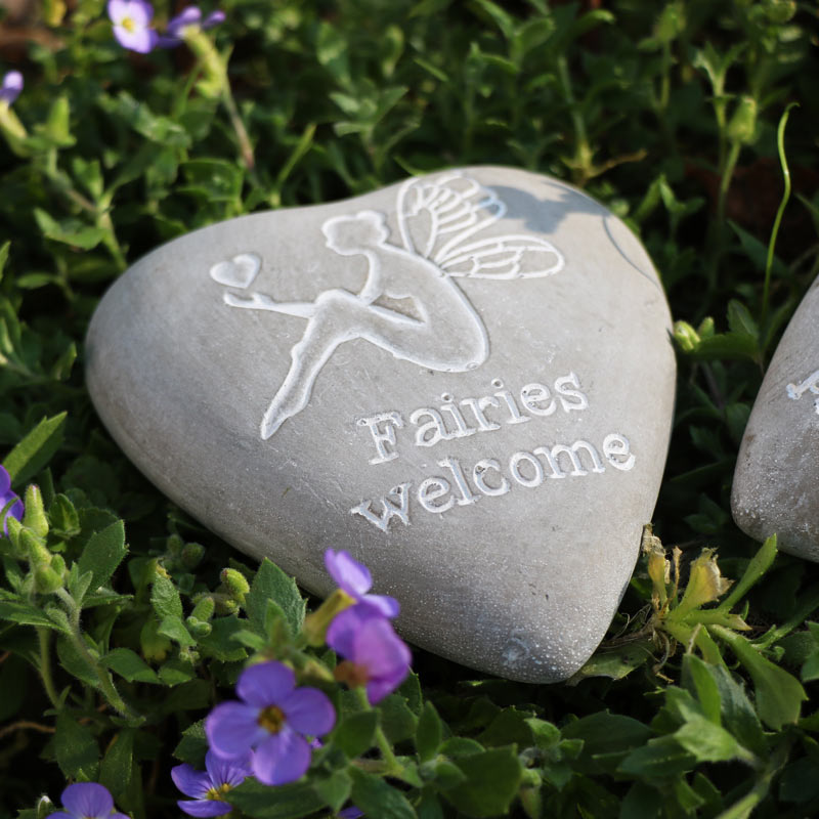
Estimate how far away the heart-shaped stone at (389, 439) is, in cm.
42.3
